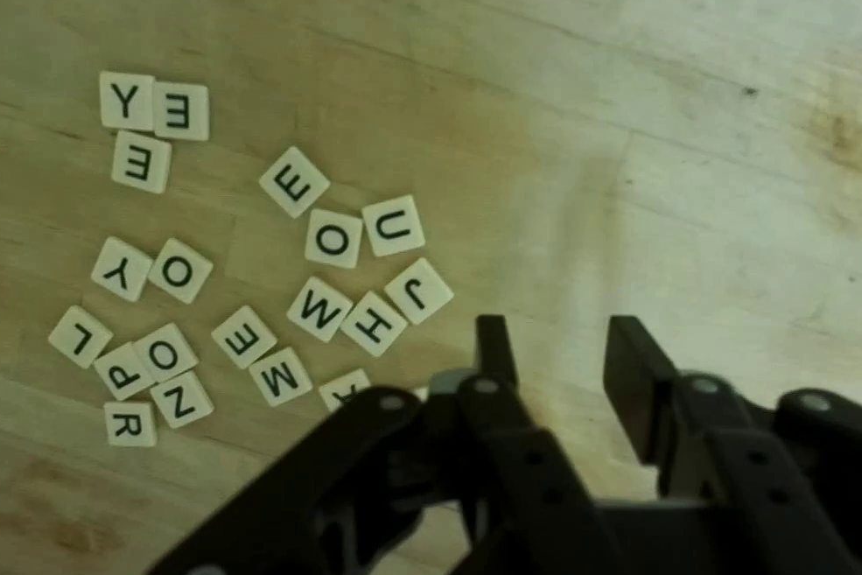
Is the tile at (x=82, y=335) more than 0.76 centimeters in width? Format: JSON
=> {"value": true}
Can you tell how far the tile at (x=82, y=335) is from the camera, in centimeters? Format: JSON
=> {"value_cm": 24.7}
